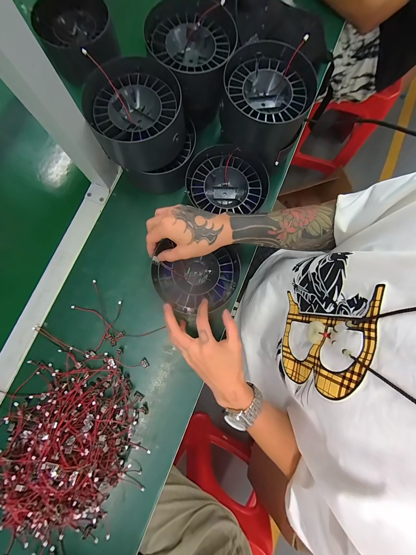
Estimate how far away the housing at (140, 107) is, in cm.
34.6
